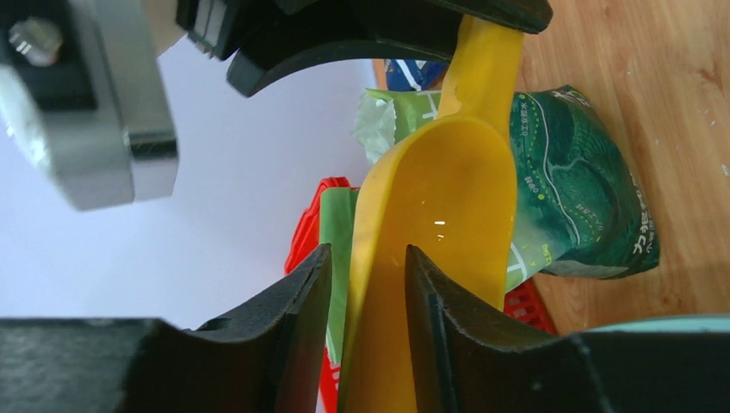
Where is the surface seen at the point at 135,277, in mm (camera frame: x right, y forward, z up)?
(-362, 566, -103)

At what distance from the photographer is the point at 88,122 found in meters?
0.063

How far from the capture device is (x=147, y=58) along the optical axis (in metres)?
0.068

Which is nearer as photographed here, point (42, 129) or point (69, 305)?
point (42, 129)

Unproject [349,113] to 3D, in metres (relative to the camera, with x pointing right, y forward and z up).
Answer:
(-0.046, 0.755, 0.197)

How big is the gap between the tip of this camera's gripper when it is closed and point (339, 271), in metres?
0.111

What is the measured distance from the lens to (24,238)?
52.3cm

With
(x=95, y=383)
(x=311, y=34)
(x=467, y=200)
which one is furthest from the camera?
(x=467, y=200)

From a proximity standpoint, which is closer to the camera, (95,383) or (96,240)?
(95,383)

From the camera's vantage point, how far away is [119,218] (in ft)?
1.870

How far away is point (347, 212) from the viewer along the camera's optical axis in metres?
0.281

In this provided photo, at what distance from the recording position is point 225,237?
2.049 ft

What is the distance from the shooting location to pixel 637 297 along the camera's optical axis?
36.1cm

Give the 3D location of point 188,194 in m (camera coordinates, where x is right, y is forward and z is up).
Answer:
(-0.304, 0.613, 0.025)

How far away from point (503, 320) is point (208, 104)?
2.242 feet

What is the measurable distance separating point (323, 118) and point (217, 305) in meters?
0.391

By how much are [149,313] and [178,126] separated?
1.003ft

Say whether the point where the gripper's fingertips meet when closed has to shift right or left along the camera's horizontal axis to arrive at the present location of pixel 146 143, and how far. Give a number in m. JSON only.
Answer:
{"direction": "left", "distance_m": 0.041}

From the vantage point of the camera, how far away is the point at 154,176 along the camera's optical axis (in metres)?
0.085

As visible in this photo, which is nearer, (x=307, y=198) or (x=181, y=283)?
(x=181, y=283)

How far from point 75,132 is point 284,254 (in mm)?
610

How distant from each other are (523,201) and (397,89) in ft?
1.209

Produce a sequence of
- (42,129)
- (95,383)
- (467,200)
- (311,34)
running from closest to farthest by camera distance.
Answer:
(95,383), (42,129), (311,34), (467,200)

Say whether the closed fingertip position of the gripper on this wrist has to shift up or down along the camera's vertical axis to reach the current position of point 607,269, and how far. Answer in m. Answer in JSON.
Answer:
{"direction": "down", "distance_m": 0.035}

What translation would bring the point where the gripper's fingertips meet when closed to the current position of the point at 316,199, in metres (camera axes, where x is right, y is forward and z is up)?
(-0.063, 0.287, 0.030)

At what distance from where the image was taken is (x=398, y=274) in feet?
0.445

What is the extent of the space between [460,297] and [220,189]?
61.1cm
